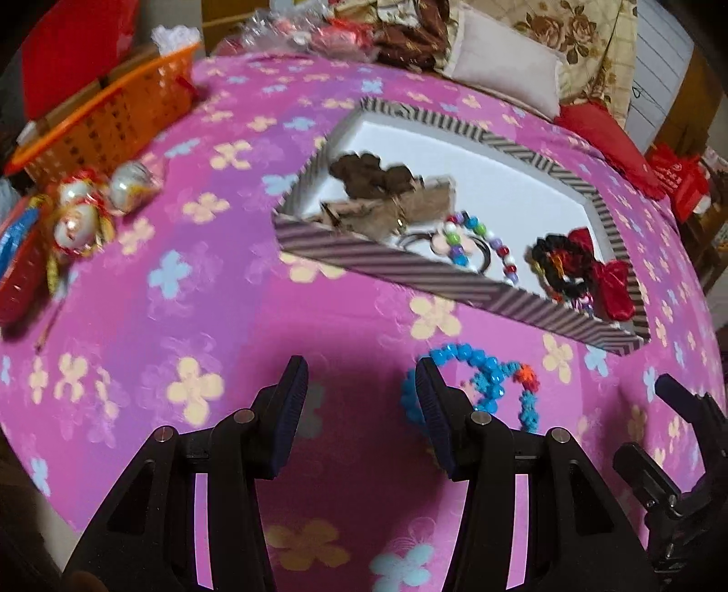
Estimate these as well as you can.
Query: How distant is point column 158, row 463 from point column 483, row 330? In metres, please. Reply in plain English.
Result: Measured point to point, point column 483, row 330 and point column 158, row 463 are 0.188 metres apart.
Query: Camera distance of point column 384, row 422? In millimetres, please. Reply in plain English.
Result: Point column 384, row 422 sits 142 millimetres from the camera.
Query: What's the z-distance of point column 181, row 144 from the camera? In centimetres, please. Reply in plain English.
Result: Looking through the camera, point column 181, row 144 is about 25.9 centimetres away.
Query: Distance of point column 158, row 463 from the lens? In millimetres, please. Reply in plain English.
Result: From the viewpoint of this photo, point column 158, row 463 is 52 millimetres away.
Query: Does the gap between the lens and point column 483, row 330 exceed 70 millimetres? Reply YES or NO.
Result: YES
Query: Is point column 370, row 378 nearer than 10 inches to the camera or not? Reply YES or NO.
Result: YES
